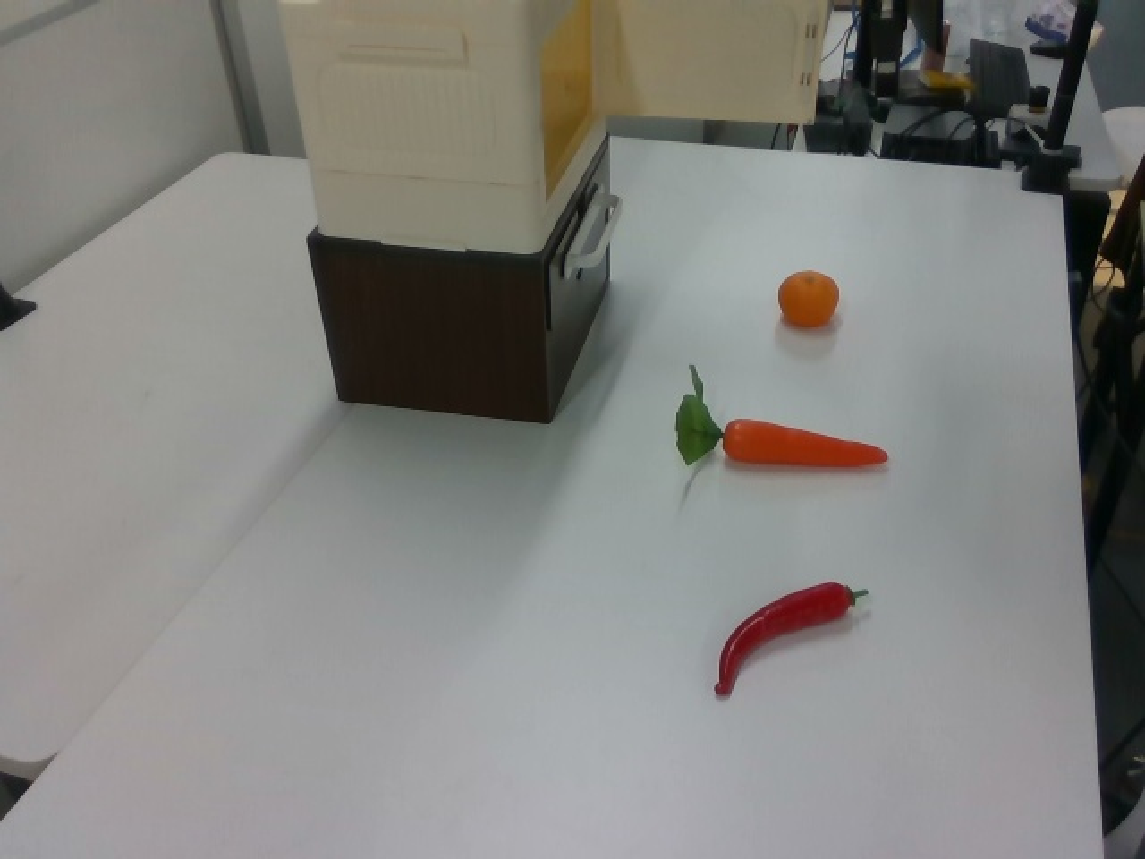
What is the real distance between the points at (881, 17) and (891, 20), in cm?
1.0
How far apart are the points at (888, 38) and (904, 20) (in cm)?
3.3
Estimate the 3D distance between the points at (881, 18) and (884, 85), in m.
0.089
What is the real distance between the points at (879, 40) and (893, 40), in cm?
1.3
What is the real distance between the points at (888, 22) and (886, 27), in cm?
0.7
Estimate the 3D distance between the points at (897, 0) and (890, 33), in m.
0.029
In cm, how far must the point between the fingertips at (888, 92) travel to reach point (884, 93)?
0.8
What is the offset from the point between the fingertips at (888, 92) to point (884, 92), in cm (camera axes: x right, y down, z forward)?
-0.5, 0.2, -0.6
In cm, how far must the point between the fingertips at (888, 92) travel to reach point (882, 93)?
0.9
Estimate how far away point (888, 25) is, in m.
1.014
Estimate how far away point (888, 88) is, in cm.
108.6
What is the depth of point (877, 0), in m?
1.026
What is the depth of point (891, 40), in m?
1.031
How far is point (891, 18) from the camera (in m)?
1.006
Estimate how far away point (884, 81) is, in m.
1.083
